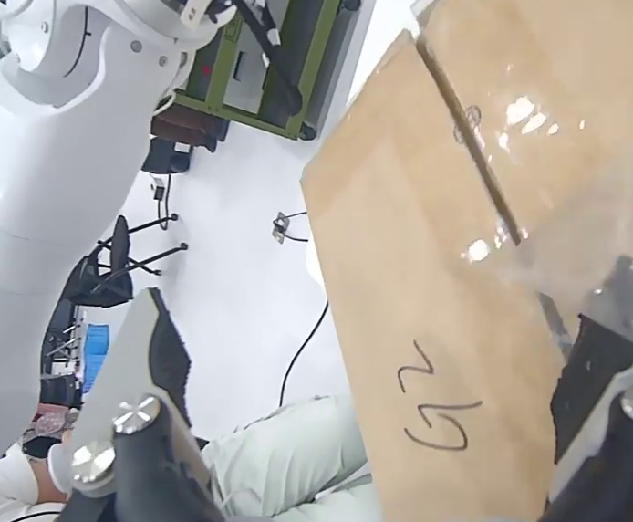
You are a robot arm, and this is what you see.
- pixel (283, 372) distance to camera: 1.80 m
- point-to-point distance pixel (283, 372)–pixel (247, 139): 1.27 m
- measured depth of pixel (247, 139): 2.39 m
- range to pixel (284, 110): 1.74 m
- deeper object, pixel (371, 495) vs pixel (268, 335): Pixel (268, 335)
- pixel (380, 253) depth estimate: 0.21 m
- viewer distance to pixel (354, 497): 0.69 m
